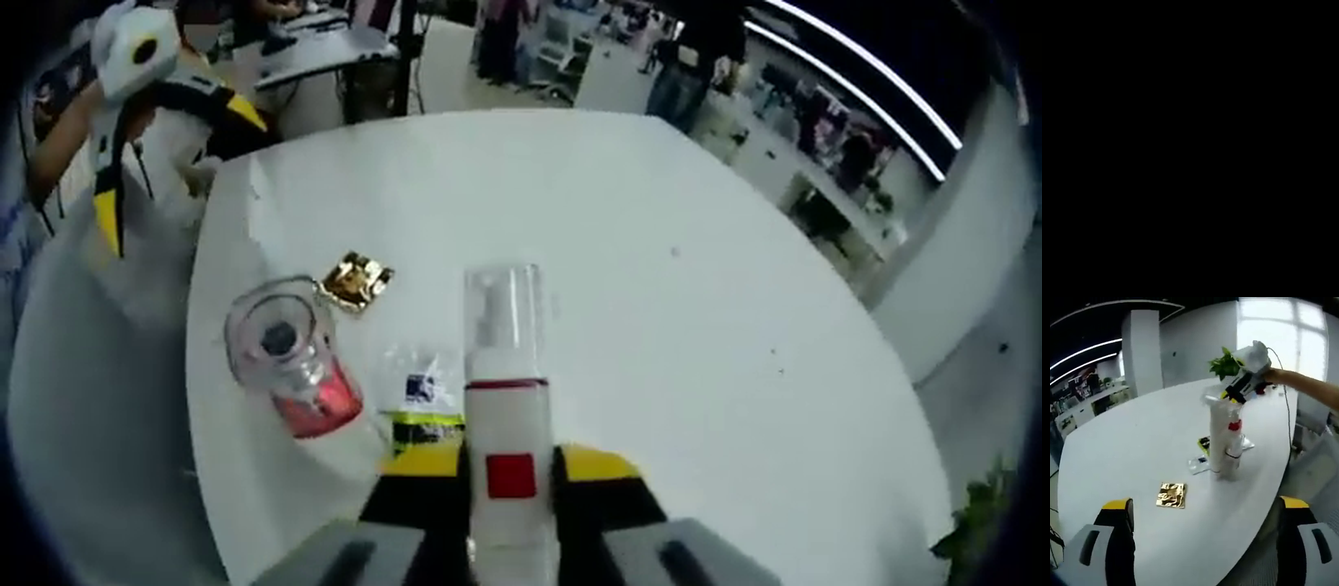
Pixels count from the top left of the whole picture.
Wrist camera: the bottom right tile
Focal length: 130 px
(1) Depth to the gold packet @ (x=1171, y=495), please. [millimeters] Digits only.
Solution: 266
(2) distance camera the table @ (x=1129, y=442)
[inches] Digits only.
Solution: 18.0
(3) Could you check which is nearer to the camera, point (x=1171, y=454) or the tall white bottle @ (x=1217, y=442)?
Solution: tall white bottle @ (x=1217, y=442)
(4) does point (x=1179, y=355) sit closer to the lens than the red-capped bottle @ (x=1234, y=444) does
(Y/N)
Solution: N
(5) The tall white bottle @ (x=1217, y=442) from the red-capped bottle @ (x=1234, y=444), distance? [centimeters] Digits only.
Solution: 3.5
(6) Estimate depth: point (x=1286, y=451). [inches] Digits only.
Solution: 13.7
